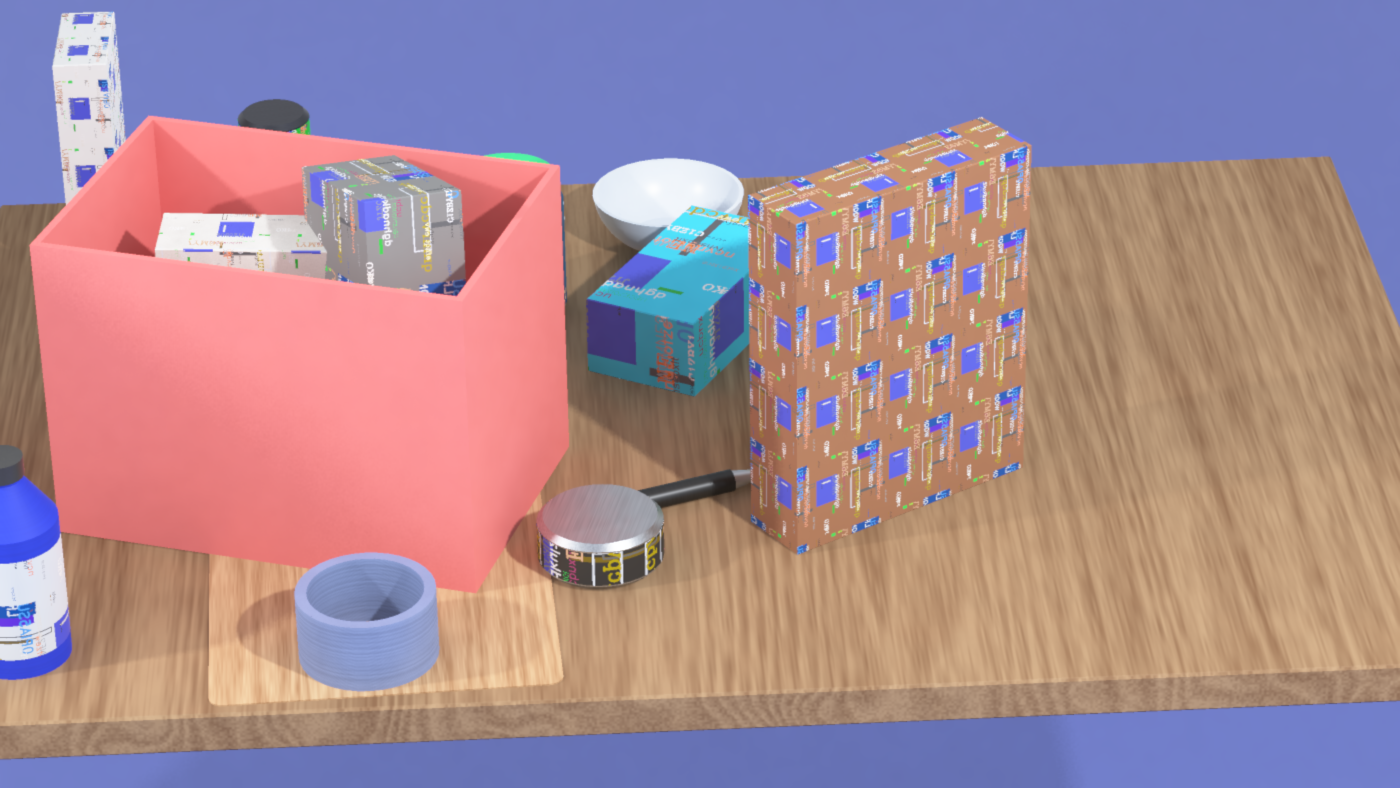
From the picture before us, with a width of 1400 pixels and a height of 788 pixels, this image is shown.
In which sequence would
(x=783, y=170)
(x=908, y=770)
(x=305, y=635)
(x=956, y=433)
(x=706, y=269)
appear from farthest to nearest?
(x=783, y=170) > (x=908, y=770) > (x=706, y=269) > (x=956, y=433) > (x=305, y=635)

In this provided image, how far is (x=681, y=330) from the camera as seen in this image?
3.055 metres

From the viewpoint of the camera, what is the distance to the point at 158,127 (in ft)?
9.778

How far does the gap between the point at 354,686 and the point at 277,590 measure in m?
0.136

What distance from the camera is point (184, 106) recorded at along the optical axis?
5.545m

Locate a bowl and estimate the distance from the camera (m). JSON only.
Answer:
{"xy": [661, 196], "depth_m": 3.317}

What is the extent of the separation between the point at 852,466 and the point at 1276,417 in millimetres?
344

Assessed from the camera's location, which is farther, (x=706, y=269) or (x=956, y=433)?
(x=706, y=269)

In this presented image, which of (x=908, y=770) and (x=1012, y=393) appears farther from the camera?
(x=908, y=770)

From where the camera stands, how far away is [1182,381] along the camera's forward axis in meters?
3.087

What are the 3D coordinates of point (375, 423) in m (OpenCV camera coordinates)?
(-0.212, 0.019, 2.808)

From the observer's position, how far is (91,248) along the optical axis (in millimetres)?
2904

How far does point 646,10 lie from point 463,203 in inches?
113.07

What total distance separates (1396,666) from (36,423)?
97.7 centimetres

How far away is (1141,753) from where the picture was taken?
13.908 ft

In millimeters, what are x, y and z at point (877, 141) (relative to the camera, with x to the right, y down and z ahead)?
(224, -319, 5429)

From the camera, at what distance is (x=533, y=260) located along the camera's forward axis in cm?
287.9

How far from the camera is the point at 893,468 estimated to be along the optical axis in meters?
2.909
